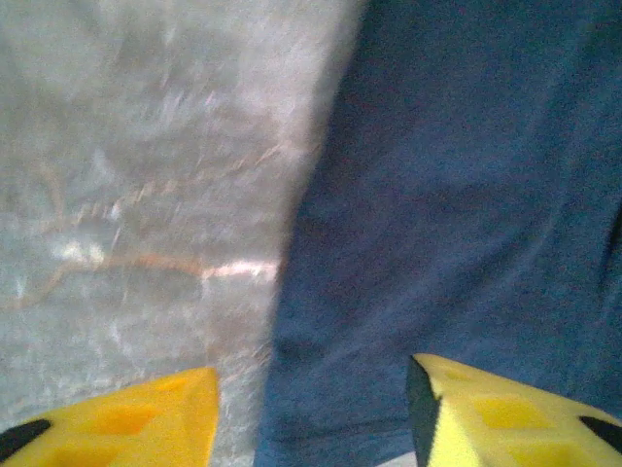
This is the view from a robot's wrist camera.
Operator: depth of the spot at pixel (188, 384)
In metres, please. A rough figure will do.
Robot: 0.08 metres
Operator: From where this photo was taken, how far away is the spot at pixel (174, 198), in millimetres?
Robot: 105 millimetres
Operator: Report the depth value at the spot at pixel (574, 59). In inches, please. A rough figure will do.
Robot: 5 inches
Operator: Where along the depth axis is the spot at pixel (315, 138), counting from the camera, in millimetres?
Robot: 110 millimetres
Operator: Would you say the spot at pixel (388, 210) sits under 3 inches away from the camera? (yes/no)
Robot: no
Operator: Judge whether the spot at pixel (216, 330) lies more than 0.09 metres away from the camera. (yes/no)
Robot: yes
